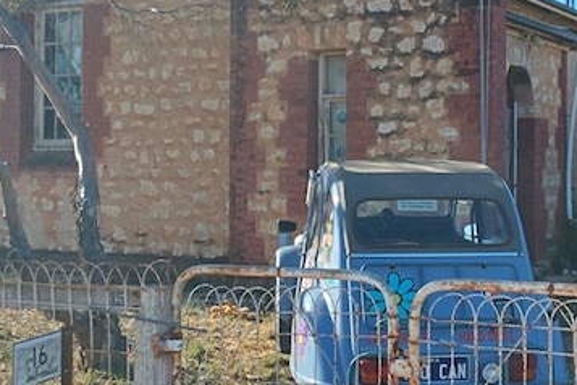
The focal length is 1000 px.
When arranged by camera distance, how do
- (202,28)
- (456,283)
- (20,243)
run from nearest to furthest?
(456,283) → (20,243) → (202,28)

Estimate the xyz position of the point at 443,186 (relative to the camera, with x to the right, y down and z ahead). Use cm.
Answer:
(117, -4, 748)

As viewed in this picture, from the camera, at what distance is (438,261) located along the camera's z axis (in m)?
6.90

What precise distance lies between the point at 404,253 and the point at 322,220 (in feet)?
2.93

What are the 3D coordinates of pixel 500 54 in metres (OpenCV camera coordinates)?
(2.43, -1.59, 11.31)

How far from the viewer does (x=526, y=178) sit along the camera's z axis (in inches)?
513

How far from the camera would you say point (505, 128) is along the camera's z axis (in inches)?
452

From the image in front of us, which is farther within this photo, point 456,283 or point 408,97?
point 408,97

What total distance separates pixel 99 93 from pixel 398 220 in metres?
8.07

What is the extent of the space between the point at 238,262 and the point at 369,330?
23.2ft

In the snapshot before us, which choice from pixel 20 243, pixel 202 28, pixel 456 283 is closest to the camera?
pixel 456 283

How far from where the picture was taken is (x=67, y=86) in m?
15.8

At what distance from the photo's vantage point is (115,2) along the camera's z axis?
13.2 meters

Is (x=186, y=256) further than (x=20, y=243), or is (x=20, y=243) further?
(x=186, y=256)

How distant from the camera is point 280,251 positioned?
9.04m

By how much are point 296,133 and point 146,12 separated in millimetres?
2778

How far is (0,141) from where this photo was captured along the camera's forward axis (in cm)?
1603

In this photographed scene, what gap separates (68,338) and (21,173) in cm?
1172

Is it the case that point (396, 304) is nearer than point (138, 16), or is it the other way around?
point (396, 304)

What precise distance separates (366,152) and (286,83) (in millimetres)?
1481

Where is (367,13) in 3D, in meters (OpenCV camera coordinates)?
(0.96, -2.17, 12.08)

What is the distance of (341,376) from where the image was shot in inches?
243

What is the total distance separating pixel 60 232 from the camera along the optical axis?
50.5 ft
